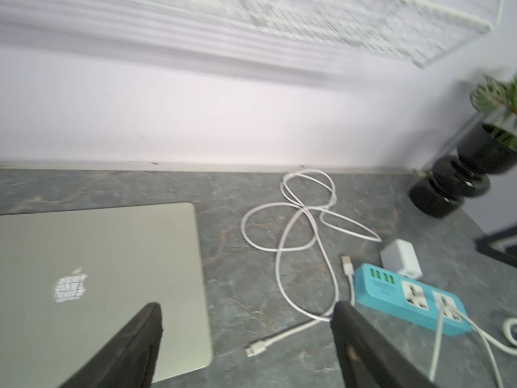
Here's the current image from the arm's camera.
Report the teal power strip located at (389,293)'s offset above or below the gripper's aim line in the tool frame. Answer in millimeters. down 180 mm
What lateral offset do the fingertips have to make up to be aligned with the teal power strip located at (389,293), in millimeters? right 217 mm
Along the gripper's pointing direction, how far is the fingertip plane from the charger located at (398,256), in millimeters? 211 mm
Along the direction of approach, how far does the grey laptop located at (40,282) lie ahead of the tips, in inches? 4.6 in
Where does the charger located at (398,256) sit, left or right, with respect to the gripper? right
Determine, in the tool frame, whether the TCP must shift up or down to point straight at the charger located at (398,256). down
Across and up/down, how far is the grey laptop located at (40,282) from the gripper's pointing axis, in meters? left 0.233 m, then down 0.113 m
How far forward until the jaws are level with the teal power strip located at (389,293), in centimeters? 15.8 cm
